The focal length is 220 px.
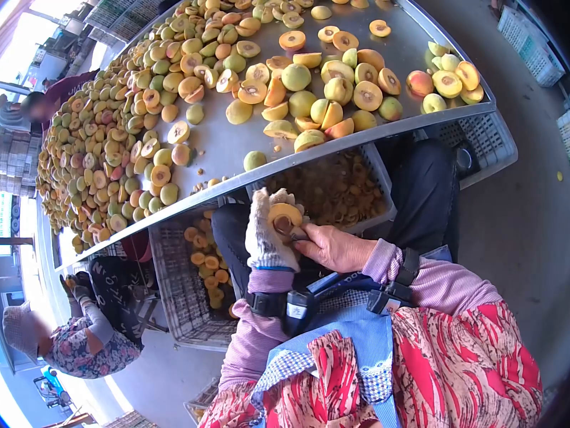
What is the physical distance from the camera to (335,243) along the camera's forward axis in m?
0.291

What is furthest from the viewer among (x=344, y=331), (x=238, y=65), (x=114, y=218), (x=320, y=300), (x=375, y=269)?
(x=114, y=218)

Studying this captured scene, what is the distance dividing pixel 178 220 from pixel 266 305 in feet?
2.428

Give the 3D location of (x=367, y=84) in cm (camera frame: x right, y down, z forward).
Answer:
(16.3, -24.9, 34.9)

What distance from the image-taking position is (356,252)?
281 mm

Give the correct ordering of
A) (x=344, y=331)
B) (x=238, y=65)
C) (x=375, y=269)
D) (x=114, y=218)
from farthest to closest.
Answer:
(x=114, y=218)
(x=238, y=65)
(x=375, y=269)
(x=344, y=331)

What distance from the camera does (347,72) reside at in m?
0.362

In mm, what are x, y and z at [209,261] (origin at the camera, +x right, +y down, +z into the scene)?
(-304, 191, 838)

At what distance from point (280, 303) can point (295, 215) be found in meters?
0.134

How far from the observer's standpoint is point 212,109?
0.520 meters

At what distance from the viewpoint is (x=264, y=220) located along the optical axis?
0.308m

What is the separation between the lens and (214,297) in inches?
34.37

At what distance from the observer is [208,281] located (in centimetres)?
86.1

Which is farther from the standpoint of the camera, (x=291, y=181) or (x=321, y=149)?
(x=291, y=181)

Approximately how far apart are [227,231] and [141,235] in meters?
0.697

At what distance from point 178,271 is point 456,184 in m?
0.938

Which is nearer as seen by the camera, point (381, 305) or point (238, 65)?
point (381, 305)

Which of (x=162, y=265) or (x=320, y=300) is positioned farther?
(x=162, y=265)

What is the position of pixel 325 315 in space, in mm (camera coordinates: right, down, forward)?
(64, 156, 311)

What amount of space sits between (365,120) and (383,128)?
0.153 feet

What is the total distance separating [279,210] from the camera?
0.331m

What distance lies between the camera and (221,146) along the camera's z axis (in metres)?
0.491

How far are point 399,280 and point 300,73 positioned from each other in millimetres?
425
